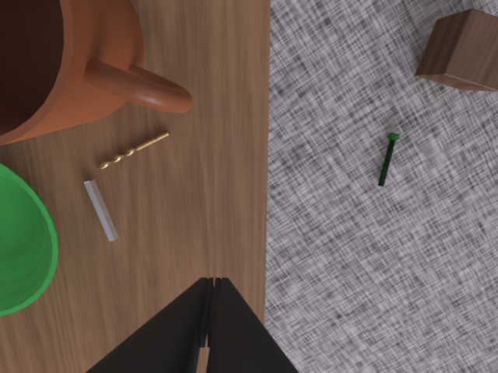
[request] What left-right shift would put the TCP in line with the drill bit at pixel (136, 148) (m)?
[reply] 0.054 m to the left
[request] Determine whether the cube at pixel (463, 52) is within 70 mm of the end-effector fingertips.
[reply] No
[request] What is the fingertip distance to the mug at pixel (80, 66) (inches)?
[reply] 3.5 in
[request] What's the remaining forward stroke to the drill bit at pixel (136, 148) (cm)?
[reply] 9.6 cm
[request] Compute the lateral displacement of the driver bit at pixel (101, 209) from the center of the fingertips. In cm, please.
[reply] 7.8 cm to the left
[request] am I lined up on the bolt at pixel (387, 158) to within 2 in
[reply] No
